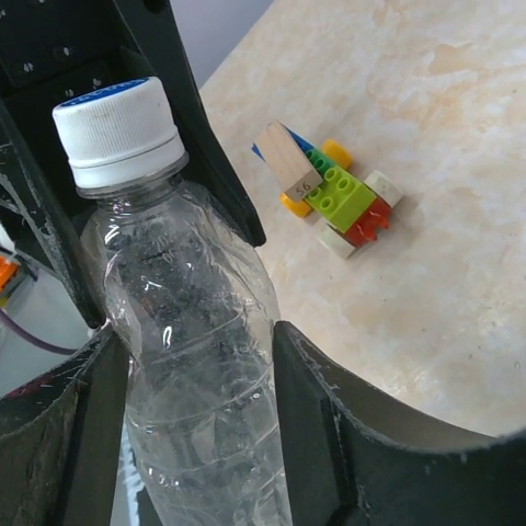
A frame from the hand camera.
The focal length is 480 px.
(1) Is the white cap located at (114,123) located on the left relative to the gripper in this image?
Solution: Yes
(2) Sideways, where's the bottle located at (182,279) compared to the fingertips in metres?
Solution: left 0.005
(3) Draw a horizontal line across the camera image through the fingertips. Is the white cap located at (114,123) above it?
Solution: Yes
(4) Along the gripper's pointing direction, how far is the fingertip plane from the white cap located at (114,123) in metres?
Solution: 0.021
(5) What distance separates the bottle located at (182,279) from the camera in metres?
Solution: 0.124
